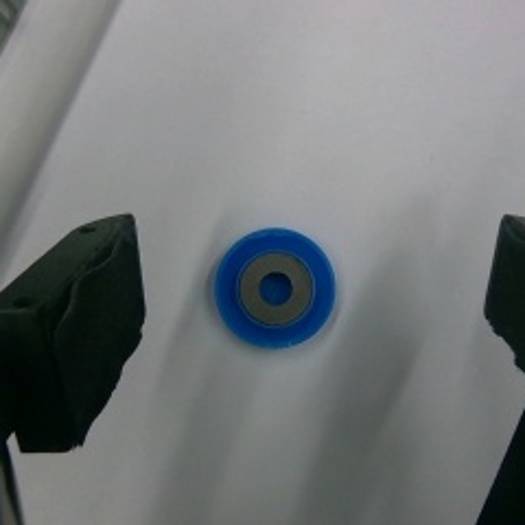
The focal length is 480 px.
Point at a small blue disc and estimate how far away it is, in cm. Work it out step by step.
Location: (276, 278)
Endpoints: (215, 287), (333, 287)
Size in the image = 333 - 215 = 118 px
True size ≈ 2.9 cm
Depth = focal length * true size / size in the image = 480 * 2.9 / 118 = 11.8 cm
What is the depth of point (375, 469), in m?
0.122
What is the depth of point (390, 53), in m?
0.128
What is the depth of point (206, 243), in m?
0.123
